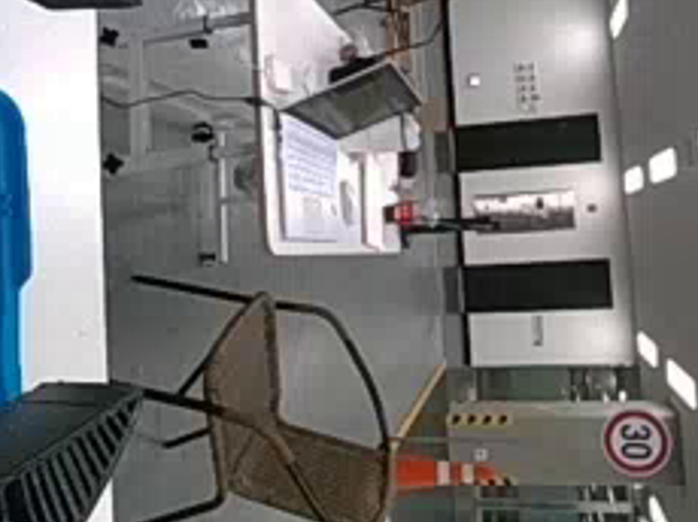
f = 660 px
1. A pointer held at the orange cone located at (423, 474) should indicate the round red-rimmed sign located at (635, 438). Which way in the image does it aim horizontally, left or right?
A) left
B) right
B
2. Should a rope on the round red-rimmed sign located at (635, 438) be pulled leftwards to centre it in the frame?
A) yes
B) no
A
